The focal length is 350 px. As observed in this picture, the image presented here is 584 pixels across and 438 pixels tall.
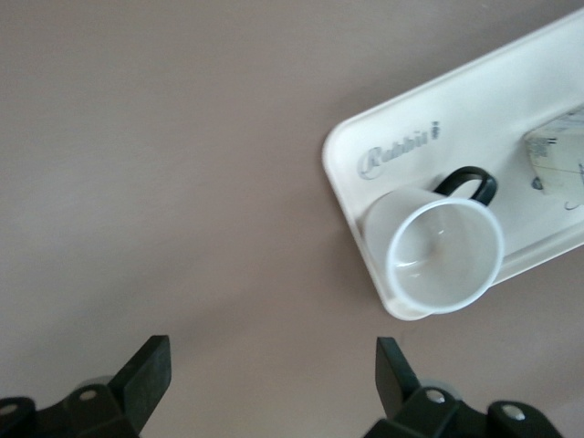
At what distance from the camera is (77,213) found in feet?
1.078

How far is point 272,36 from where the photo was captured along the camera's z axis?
0.308 metres

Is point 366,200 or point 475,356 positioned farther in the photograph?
point 475,356

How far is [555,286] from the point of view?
1.287 ft

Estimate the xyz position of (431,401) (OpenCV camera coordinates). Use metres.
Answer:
(0.040, 0.052, 0.102)

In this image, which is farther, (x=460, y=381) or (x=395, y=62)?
(x=460, y=381)

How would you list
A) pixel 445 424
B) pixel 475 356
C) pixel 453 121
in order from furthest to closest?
pixel 475 356, pixel 453 121, pixel 445 424

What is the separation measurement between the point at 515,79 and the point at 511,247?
0.555 ft

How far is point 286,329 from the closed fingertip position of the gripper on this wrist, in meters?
0.217

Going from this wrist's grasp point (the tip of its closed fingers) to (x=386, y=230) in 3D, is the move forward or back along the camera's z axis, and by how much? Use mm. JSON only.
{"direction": "forward", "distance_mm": 132}

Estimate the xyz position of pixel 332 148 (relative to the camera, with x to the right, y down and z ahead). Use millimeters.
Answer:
(35, -69, 329)

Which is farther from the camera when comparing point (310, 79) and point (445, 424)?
point (310, 79)

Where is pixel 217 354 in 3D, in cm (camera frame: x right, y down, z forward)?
(-8.2, 14.0, 37.5)

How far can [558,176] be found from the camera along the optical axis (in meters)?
0.322

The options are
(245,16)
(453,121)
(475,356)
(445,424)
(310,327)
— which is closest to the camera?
(445,424)

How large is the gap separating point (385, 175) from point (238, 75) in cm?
16.5

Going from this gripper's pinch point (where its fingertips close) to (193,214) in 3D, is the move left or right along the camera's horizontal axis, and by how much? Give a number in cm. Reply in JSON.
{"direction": "left", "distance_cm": 8.6}

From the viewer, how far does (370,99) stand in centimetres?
32.8

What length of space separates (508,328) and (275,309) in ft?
0.880

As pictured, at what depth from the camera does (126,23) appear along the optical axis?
29.5 centimetres

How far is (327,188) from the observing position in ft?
1.129

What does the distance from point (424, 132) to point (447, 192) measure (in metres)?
0.062

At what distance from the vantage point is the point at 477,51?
0.326m

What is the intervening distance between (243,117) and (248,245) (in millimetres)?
121

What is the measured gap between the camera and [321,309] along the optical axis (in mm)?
374

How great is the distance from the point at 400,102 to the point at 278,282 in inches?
8.26

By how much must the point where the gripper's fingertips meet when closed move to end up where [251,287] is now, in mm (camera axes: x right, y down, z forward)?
(-34, 4, 197)
